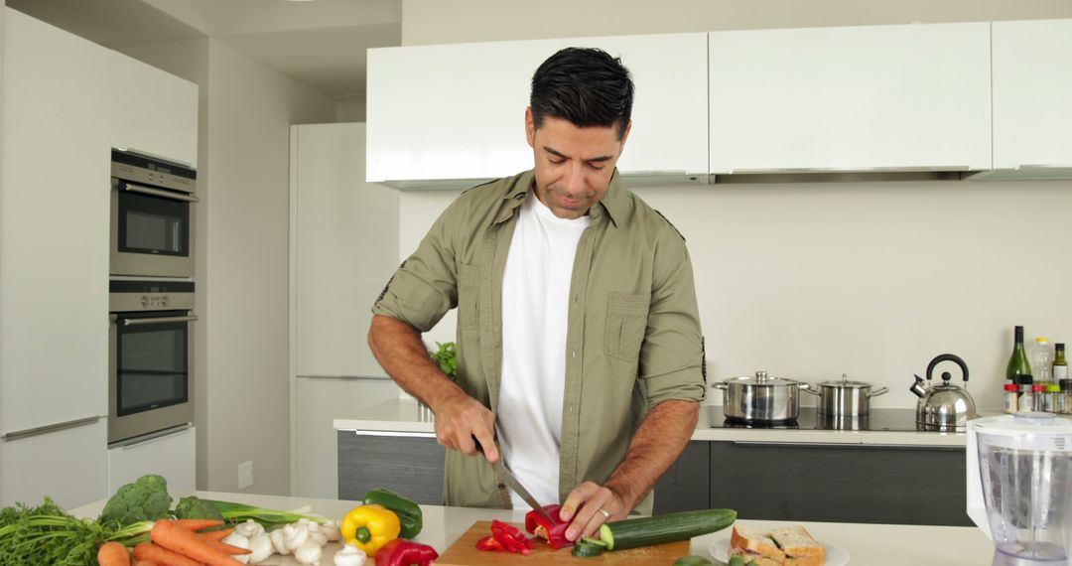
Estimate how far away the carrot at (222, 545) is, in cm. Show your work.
Edge pixels: (201, 535), (248, 554)
True size: about 8.1 cm
Apparent size = sqrt((248 - 201)^2 + (554 - 535)^2) = 51 px
Focal length: about 900 px
Distance = focal length * true size / apparent size = 900 * 8.1 / 51 = 142.9 cm
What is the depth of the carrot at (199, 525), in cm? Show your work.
Edge pixels: (176, 524), (224, 524)
True size: about 8.0 cm
Apparent size = 224 - 176 = 48 px
Distance = focal length * true size / apparent size = 900 * 8.0 / 48 = 150.0 cm
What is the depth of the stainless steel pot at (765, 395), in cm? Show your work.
Edge pixels: (710, 386), (809, 386)
True size: about 34.9 cm
Apparent size = 809 - 710 = 99 px
Distance = focal length * true size / apparent size = 900 * 34.9 / 99 = 317.3 cm
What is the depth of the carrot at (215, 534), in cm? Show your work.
Edge pixels: (200, 533), (234, 531)
True size: about 5.5 cm
Apparent size = sqrt((234 - 200)^2 + (533 - 531)^2) = 34 px
Distance = focal length * true size / apparent size = 900 * 5.5 / 34 = 145.6 cm
